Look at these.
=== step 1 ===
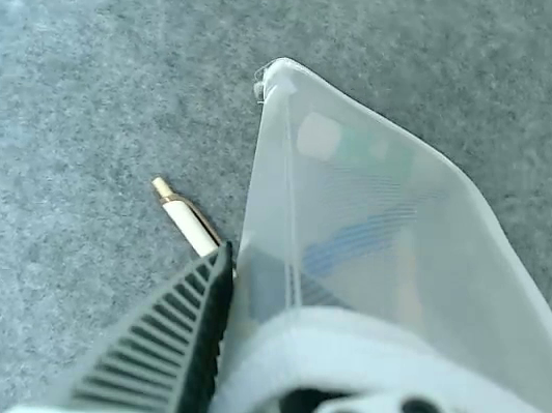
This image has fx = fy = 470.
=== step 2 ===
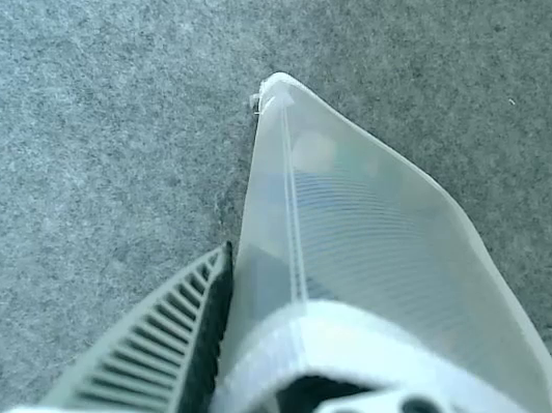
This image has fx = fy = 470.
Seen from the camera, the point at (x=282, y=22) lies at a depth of 0.258 metres.
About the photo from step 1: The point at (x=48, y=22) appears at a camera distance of 0.240 metres.
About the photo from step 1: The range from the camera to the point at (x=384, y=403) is 0.071 metres.
